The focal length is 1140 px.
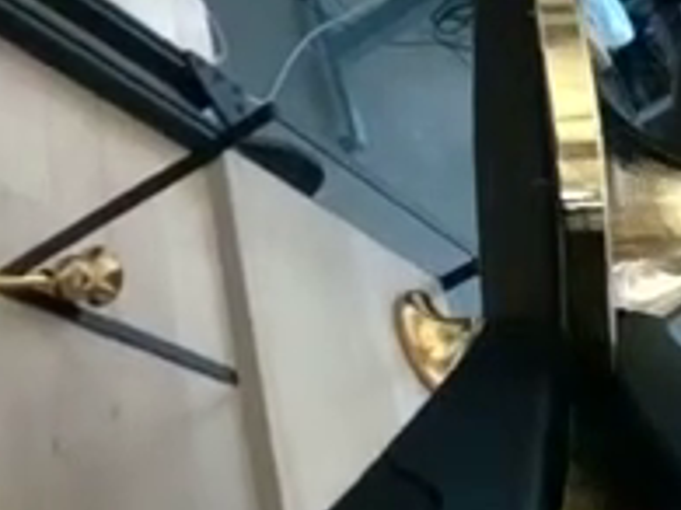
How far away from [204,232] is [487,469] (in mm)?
727

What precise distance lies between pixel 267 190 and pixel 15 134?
19.1 cm

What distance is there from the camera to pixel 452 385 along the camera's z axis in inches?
3.45

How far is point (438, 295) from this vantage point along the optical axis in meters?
0.66

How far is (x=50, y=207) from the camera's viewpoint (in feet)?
2.18

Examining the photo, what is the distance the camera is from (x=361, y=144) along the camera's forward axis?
355.3 cm

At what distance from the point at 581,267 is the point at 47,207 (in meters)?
0.59

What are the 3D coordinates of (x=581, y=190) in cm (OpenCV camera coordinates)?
(2.1, -0.6, 9.7)

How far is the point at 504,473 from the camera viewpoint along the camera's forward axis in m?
0.07

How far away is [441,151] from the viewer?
420.5 cm

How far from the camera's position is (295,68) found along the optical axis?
3437 millimetres

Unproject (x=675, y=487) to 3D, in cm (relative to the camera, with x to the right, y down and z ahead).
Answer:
(2.2, 1.5, 7.2)

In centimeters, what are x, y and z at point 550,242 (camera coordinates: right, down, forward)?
(1.9, -0.1, 9.9)

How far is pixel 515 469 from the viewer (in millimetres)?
74

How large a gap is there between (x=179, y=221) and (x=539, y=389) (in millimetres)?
697

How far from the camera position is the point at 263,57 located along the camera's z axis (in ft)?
10.73
